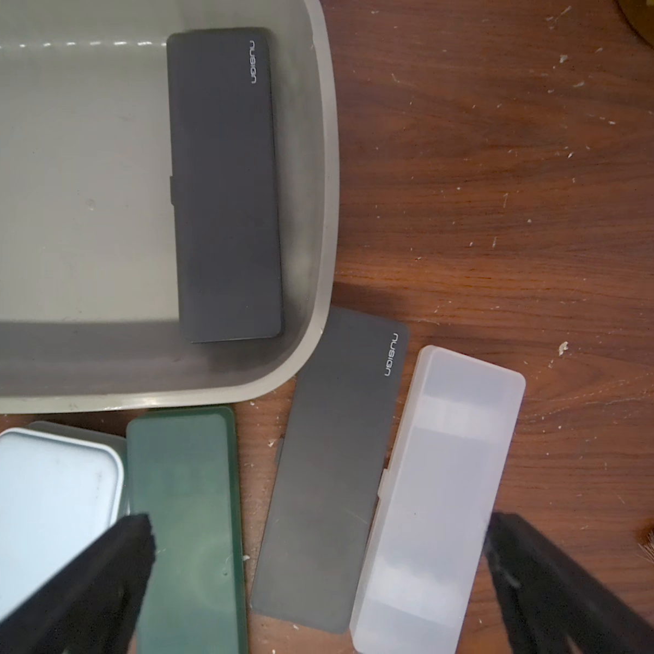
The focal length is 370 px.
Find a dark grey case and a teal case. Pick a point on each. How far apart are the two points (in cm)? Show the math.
Dark grey case: at (345, 400), depth ≈ 24.7 cm
Teal case: at (181, 457), depth ≈ 24.4 cm
Gap across the image ≈ 11.5 cm
Depth gap = 24.7 - 24.4 = 0.3 cm
Distance = sqrt(gap across the image^2 + depth gap^2) = sqrt(11.5^2 + 0.3^2) = 11.5 cm
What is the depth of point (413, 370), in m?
0.275
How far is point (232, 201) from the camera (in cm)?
24.6
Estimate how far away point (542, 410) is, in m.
0.274
